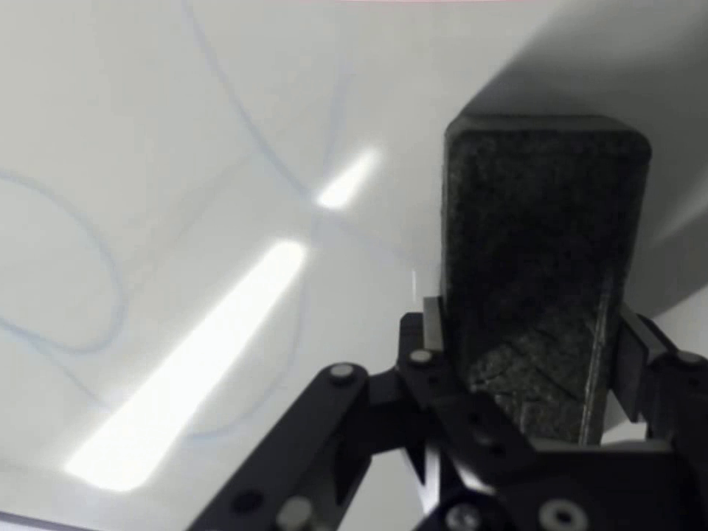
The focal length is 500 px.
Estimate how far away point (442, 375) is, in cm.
11.9
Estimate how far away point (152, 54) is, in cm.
14.6
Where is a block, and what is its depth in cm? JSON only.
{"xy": [540, 237], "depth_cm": 13.1}
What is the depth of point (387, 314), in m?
0.176
